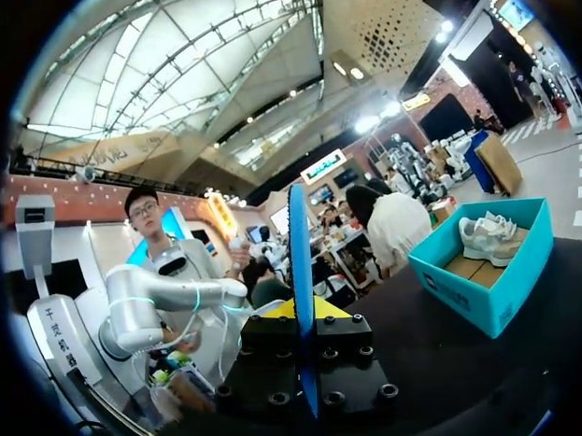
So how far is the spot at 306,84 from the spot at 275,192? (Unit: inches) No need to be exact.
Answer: 163 inches.
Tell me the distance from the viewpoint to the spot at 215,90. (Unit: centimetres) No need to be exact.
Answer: 394 centimetres.
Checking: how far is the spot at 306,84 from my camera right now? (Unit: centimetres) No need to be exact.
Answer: 529 centimetres.
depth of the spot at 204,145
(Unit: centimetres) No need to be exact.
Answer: 507 centimetres.
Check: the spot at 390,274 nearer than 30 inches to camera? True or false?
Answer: False.
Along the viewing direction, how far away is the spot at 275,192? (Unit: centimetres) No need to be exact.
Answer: 749 centimetres.
